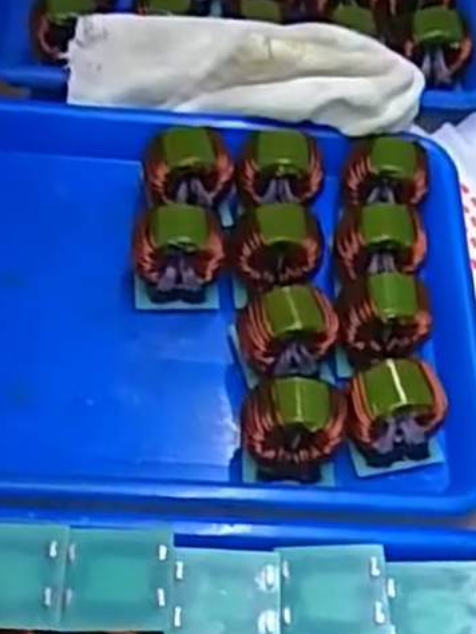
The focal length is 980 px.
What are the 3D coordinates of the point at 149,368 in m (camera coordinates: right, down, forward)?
(-0.047, 0.027, 0.517)

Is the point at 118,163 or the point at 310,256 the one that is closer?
the point at 310,256

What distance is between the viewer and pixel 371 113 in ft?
1.916

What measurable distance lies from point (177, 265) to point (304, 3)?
241 mm

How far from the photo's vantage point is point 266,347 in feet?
1.586

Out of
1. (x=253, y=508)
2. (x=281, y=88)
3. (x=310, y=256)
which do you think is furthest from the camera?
(x=281, y=88)

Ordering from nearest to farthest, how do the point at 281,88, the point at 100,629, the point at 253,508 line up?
1. the point at 100,629
2. the point at 253,508
3. the point at 281,88

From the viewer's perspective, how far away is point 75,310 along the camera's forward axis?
54.1cm

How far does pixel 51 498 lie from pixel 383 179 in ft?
0.844

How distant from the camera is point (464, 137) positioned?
0.646 m

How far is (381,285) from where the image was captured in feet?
1.633

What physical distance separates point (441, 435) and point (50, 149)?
288mm

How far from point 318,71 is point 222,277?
0.458 feet

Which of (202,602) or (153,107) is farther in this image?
(153,107)

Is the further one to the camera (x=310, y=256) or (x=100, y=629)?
(x=310, y=256)

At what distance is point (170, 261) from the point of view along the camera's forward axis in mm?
518

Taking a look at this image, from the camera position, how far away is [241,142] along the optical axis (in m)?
0.591

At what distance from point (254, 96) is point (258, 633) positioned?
12.70 inches

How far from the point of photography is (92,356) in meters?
0.521

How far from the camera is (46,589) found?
388 mm

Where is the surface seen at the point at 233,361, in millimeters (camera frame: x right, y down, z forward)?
(-3, 24, 522)

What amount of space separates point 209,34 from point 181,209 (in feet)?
0.438

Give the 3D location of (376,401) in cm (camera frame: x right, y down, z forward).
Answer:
(6.6, 4.0, 46.5)
